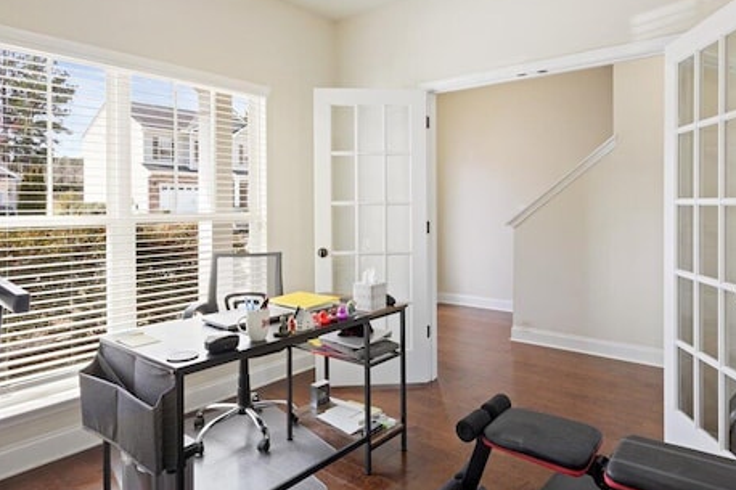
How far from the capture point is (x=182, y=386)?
5.37 feet

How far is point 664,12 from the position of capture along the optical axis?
2.36 meters

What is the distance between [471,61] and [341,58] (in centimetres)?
128

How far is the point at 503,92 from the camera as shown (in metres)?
5.68

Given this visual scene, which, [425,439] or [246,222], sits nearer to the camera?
[425,439]

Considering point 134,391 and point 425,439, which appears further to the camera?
point 425,439

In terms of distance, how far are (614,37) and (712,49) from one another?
62 centimetres

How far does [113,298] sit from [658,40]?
134 inches

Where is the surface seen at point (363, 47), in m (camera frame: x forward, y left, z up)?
(3.83, 0.02, 1.63)

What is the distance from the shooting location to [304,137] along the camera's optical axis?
3816mm

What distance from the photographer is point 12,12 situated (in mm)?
2429

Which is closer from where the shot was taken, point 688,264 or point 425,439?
point 688,264

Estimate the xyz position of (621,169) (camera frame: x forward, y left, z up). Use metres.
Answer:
(3.92, -2.21, 0.66)

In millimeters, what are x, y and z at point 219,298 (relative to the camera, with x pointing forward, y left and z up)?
(3440, 1017, -360)

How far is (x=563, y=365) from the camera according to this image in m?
3.89

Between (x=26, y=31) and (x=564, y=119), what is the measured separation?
4.84m

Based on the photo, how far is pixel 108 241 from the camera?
2.90 m

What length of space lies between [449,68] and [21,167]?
2614 millimetres

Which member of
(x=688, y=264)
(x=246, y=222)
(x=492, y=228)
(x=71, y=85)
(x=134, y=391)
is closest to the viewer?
(x=134, y=391)

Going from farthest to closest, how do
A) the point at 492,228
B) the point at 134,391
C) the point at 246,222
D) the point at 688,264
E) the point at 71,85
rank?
1. the point at 492,228
2. the point at 246,222
3. the point at 71,85
4. the point at 688,264
5. the point at 134,391

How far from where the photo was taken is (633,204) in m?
3.86

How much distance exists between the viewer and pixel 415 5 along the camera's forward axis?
3465 mm

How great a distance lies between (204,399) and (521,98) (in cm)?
462
